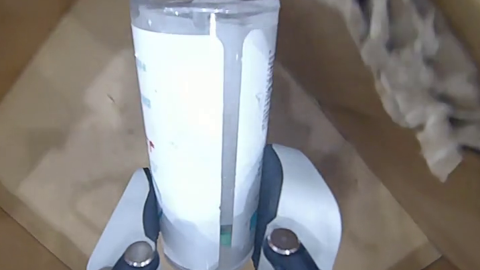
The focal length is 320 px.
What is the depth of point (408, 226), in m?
0.22
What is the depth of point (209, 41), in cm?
7.6
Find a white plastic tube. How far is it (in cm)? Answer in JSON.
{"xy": [205, 47], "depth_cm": 7.6}
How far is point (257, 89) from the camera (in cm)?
8.8
